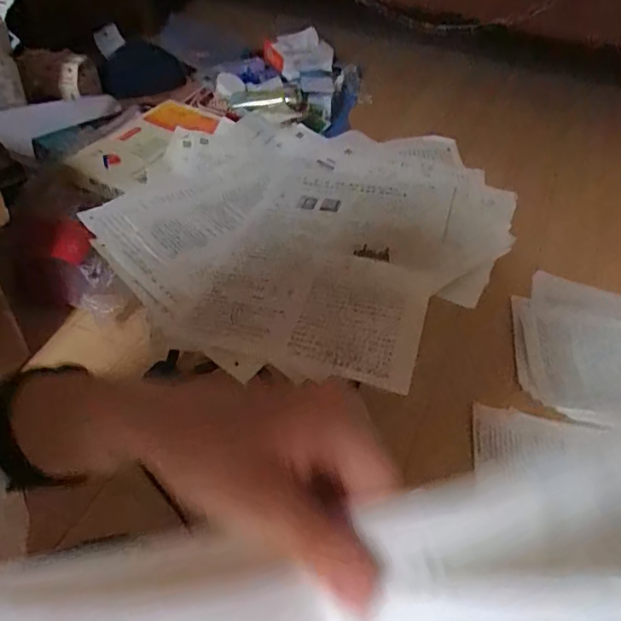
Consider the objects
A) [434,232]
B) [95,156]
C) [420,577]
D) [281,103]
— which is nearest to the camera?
[420,577]

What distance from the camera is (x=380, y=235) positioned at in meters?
0.509

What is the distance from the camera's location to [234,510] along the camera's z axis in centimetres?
18.4

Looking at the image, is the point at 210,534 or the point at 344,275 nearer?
the point at 210,534

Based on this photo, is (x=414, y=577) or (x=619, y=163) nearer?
(x=414, y=577)

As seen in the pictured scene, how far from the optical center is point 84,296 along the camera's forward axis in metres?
0.698

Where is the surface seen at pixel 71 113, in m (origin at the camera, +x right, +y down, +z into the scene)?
(-0.427, -0.352, 0.921)

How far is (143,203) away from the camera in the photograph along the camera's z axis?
51.6 cm

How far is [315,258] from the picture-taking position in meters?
0.476

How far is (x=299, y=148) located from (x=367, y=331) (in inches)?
12.12

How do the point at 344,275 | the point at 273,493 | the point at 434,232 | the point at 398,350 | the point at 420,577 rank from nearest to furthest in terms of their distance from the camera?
the point at 420,577 → the point at 273,493 → the point at 398,350 → the point at 344,275 → the point at 434,232

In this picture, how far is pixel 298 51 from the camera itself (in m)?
1.369

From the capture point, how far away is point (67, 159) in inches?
28.51

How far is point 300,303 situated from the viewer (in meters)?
0.433

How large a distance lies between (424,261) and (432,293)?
4.7cm

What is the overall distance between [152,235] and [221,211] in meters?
0.083

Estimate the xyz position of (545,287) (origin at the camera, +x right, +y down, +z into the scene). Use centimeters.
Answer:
(37.4, -3.6, 82.8)

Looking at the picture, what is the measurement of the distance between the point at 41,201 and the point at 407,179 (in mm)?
488

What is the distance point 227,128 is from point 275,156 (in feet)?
0.228

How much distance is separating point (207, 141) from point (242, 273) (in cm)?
22.8

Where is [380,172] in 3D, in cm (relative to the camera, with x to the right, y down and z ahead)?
(7.9, -15.7, 59.0)

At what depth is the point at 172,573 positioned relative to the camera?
0.571 ft

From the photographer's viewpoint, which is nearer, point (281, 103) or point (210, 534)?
point (210, 534)
